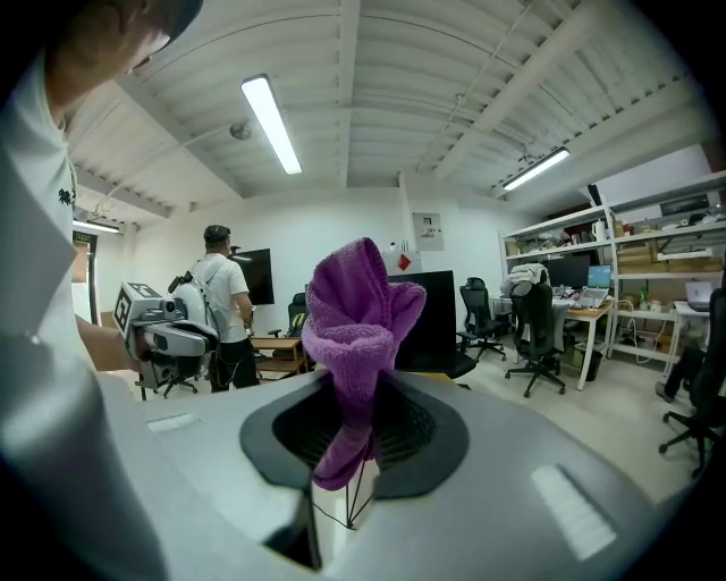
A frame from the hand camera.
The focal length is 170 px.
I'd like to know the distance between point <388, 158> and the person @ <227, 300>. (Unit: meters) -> 2.46
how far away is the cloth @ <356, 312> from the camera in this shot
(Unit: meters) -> 0.10
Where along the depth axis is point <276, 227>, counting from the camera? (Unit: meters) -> 2.29
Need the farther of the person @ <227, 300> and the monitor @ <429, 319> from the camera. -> person
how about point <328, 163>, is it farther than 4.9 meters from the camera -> No.
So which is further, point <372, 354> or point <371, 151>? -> point <371, 151>
